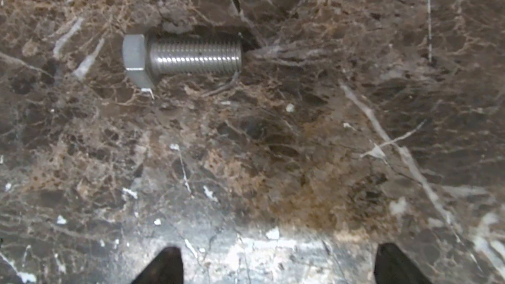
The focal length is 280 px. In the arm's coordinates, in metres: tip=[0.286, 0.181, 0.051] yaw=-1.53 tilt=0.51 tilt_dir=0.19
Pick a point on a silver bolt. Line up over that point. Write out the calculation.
Silver bolt: pixel (184, 59)
Spot straight below the gripper: (287, 215)
Error right in the picture ≈ -0.045 m
Error up in the picture ≈ 0.069 m
Picture right, in the arm's axes = (cos(yaw), sin(yaw)) = (cos(-1.53), sin(-1.53)) = (0.041, -0.999)
Picture up, in the arm's axes = (-sin(yaw), cos(yaw)) = (0.999, 0.041)
Move = error right × picture right + error up × picture up = -0.045 × (0.041, -0.999) + 0.069 × (0.999, 0.041) = (0.067, 0.048) m
Goal = tip + move = (0.286, 0.181) + (0.067, 0.048) = (0.353, 0.229) m
Length of the move = √(0.067² + 0.048²) = 0.082 m
Lined up to begin with (within 0.02 m)? 0.082 ≥ 0.02, so no
